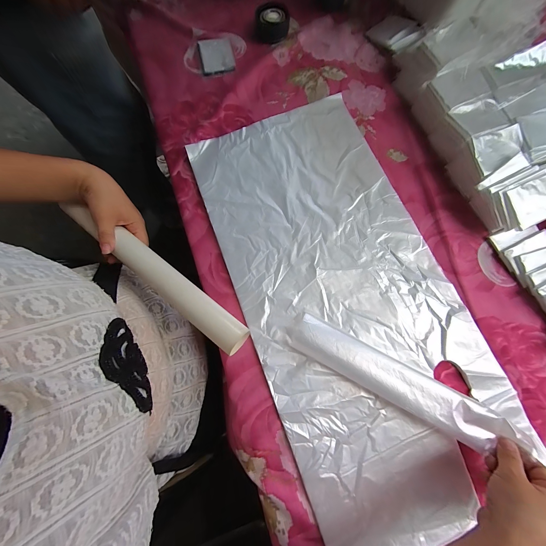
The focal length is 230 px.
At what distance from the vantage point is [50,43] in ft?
1.181

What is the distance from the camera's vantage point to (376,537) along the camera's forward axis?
273mm

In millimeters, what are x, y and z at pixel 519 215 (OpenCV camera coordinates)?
(359, -83, 340)

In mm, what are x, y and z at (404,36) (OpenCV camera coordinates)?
(250, -449, 443)

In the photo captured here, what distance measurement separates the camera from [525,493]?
0.732 feet

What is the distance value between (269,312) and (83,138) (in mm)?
594

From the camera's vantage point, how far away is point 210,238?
37.8cm

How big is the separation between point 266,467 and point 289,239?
31.3 cm

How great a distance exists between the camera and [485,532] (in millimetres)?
215

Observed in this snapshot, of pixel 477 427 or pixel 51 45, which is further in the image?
pixel 51 45

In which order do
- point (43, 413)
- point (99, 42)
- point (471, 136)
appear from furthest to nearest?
point (99, 42)
point (471, 136)
point (43, 413)

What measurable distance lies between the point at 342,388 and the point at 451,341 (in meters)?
0.169

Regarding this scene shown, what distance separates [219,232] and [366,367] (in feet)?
0.950

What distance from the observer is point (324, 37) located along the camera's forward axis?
1.520 ft

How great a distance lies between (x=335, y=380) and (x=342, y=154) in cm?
36.4

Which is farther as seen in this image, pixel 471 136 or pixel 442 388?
pixel 471 136

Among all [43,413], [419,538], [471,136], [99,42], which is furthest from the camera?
[99,42]

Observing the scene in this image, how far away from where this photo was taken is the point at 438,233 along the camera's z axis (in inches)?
14.76

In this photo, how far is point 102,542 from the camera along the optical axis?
0.172 meters

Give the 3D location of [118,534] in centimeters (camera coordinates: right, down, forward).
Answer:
(-11.9, 20.2, 18.0)

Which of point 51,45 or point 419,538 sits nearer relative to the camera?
point 419,538

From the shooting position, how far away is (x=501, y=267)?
0.362 metres

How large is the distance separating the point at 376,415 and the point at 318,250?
24.0 cm
